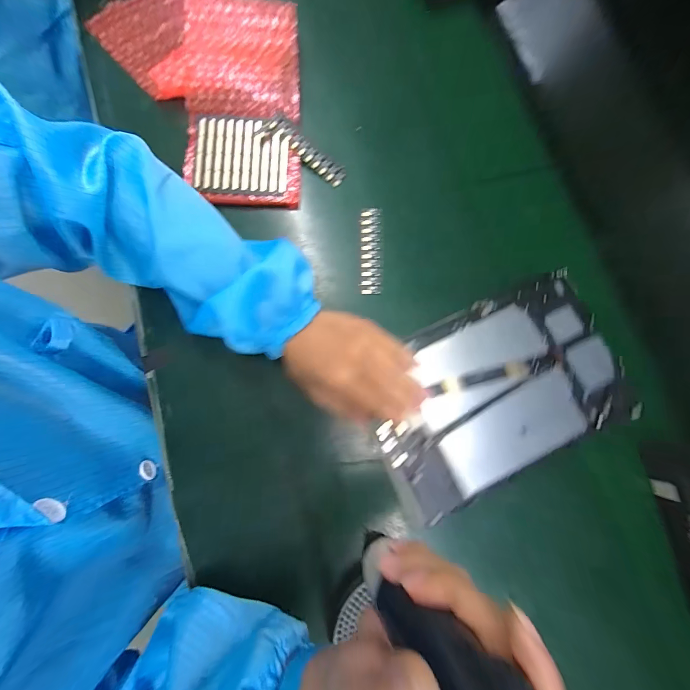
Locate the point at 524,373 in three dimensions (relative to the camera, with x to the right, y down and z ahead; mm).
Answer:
(167, 27, 291)

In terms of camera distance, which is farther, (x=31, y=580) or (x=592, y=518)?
(x=592, y=518)

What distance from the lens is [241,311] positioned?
0.241 metres

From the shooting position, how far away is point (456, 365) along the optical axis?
29.2cm

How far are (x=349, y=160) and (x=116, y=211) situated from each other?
0.526 m

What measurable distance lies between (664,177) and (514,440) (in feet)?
2.464

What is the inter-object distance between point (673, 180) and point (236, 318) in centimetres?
90.2

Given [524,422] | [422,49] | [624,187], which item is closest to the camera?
[524,422]

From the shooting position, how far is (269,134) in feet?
1.111

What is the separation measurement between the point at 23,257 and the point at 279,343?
0.600ft

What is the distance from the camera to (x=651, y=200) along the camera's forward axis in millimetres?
671

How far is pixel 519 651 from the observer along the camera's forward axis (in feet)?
0.391

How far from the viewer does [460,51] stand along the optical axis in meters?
0.463

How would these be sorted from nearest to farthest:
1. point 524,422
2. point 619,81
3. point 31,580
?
1. point 31,580
2. point 524,422
3. point 619,81

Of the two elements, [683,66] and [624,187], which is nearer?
[683,66]

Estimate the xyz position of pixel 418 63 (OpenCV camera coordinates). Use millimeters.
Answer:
(114, -435, 482)

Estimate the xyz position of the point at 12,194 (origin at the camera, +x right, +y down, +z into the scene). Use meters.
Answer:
(-0.204, -0.092, 0.191)

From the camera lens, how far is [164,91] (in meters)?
0.344

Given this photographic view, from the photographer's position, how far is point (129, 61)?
1.208ft

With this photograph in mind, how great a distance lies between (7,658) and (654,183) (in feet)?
3.582

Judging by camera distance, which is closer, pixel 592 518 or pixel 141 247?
pixel 141 247

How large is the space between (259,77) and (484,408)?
421mm

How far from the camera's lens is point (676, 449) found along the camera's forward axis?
1.031ft
